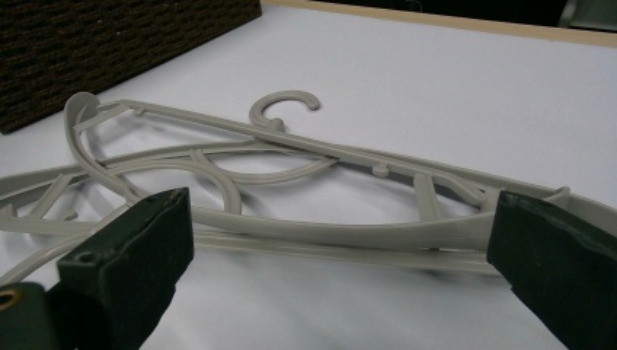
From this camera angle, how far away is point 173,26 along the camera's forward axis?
0.41 m

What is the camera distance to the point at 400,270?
6.73 inches

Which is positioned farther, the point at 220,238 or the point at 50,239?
the point at 50,239

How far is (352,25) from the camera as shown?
0.43 metres

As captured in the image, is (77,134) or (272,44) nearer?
(77,134)

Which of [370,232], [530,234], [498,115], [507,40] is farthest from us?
[507,40]

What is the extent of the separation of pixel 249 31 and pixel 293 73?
0.16 m

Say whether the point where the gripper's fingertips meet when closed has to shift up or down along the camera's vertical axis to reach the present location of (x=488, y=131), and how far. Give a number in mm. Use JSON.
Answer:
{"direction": "up", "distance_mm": 39}

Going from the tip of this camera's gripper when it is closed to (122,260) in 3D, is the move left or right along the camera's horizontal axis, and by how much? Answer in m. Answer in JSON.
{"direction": "left", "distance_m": 0.044}

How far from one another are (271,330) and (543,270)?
0.410 ft

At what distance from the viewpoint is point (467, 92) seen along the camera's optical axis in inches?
11.19

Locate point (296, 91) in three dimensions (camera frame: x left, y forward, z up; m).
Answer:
(0.012, 0.316, 0.083)

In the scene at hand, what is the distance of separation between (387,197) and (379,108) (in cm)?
10.6

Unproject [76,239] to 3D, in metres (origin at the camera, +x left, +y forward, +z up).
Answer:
(0.140, 0.190, -0.039)

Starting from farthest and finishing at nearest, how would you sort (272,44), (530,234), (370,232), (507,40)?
(272,44) → (507,40) → (370,232) → (530,234)

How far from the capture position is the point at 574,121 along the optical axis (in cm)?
23.9

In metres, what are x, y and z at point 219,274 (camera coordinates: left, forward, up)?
(0.052, 0.183, -0.058)

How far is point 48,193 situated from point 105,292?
0.23m

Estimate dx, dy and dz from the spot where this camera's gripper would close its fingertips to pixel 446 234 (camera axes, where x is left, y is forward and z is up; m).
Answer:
(-0.052, 0.028, -0.020)

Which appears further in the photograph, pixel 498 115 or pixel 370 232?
pixel 498 115

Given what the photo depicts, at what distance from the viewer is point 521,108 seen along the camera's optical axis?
258mm

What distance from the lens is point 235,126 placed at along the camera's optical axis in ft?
0.89

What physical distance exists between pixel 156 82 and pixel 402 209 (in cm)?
32.7

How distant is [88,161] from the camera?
0.818ft

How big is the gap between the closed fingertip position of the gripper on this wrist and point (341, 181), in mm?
112

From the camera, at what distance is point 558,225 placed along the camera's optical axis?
0.07 meters

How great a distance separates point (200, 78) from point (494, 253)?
363 mm
